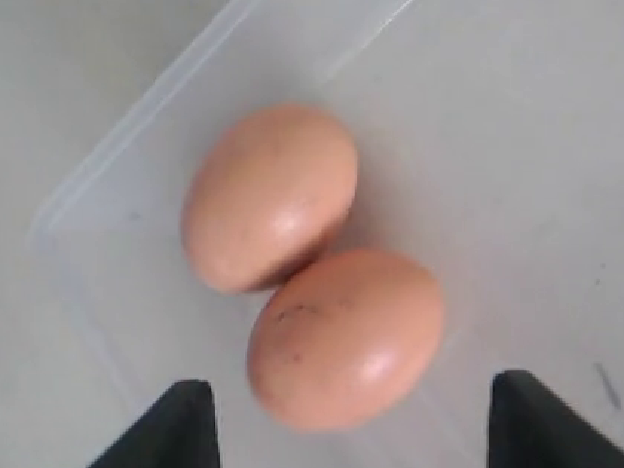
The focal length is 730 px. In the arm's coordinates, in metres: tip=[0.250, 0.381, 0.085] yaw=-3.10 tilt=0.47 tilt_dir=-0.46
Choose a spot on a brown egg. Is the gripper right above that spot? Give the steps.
Brown egg: at (346, 338)
Going straight down, the gripper lands at: (482, 305)
Gap right in the image ≈ -0.022 m
Gap up in the image ≈ 0.000 m
Image right, in the arm's axes = (cos(yaw), sin(yaw)) = (cos(-3.10), sin(-3.10)) = (-0.999, -0.042)
Image up, in the arm's axes = (-sin(yaw), cos(yaw)) = (0.042, -0.999)
Move = gap right · image right + gap up · image up = -0.022 · (-0.999, -0.042) + 0.000 · (0.042, -0.999) = (0.022, 0.001) m
New position = tip + move = (0.250, 0.381) + (0.022, 0.001) = (0.272, 0.382) m
Length of the move = √(0.022² + 0.001²) = 0.022 m
Lined up (within 0.02 m)? 0.022 ≥ 0.02, so no
